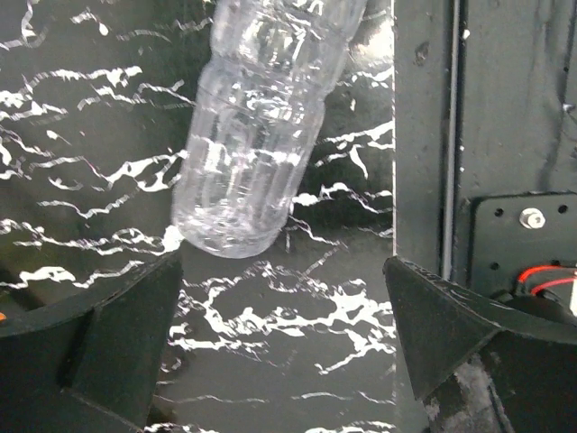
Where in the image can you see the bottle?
(257, 126)

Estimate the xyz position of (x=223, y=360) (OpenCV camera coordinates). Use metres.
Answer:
(-0.060, 0.127, 0.316)

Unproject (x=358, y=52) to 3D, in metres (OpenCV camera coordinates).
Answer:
(0.045, -0.109, 0.229)

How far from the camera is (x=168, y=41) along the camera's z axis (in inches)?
9.48

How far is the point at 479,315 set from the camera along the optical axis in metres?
0.083

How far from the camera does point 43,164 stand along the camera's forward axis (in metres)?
0.280

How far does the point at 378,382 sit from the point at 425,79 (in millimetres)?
246

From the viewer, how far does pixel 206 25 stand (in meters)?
0.235

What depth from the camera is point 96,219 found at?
11.36 inches

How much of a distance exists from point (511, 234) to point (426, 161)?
76 mm

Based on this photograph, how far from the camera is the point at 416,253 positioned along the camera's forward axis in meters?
0.268

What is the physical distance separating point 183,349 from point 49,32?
0.890ft

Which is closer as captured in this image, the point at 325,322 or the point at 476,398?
the point at 476,398

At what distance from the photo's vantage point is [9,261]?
31.2cm

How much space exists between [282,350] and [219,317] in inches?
2.44

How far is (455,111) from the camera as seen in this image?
0.783 ft

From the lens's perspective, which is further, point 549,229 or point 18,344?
point 549,229

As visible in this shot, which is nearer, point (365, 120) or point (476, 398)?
point (476, 398)
